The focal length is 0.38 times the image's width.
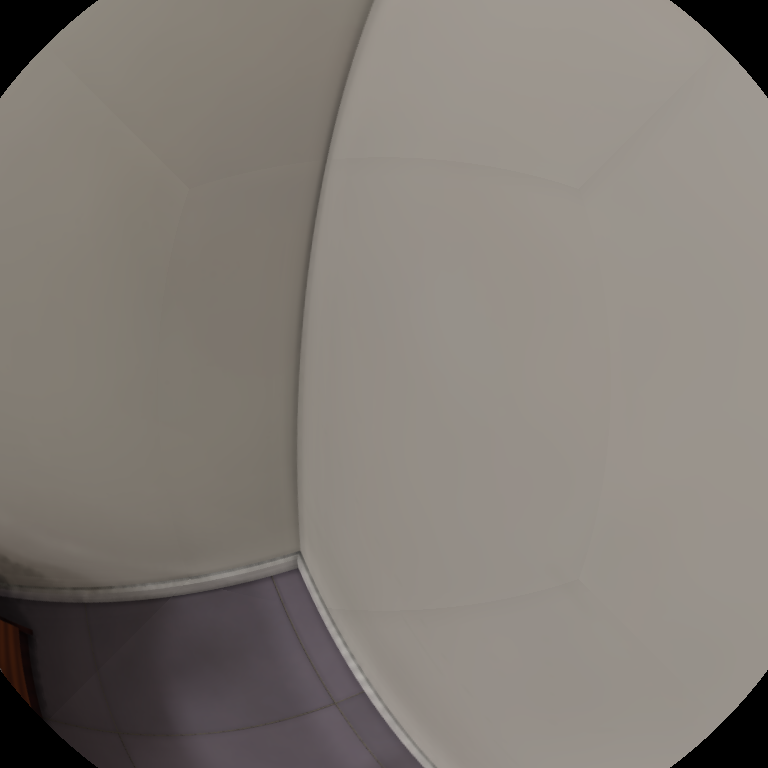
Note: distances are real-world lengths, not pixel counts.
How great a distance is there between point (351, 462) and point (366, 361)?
0.083 m

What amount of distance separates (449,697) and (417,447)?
0.231 m

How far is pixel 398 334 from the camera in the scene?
130 millimetres

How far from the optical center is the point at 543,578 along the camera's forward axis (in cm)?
7.4

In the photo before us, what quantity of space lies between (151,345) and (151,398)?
0.059m

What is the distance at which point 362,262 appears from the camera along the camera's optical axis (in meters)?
0.149

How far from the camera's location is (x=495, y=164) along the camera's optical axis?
69 mm

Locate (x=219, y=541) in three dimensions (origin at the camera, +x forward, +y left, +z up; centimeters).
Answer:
(41.5, 30.2, -28.9)

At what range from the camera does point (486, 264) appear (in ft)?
0.271

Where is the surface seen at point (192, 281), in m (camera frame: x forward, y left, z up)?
(0.181, 0.149, 0.080)

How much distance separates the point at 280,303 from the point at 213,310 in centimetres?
5.9

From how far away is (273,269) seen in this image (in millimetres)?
212

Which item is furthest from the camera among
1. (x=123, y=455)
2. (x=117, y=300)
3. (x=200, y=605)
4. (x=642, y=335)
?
(x=200, y=605)

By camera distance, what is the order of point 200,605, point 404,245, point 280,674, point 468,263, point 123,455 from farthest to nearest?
1. point 200,605
2. point 280,674
3. point 123,455
4. point 404,245
5. point 468,263

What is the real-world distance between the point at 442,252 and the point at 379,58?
155mm

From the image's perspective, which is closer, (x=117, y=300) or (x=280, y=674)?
(x=117, y=300)

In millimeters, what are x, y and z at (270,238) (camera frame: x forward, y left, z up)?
(194, 89, 114)

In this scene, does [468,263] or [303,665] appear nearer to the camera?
[468,263]

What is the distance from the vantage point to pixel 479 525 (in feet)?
0.330

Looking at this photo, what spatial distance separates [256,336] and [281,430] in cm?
13.2

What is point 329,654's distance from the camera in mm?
467

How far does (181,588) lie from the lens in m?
0.444

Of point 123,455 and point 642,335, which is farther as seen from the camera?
point 123,455
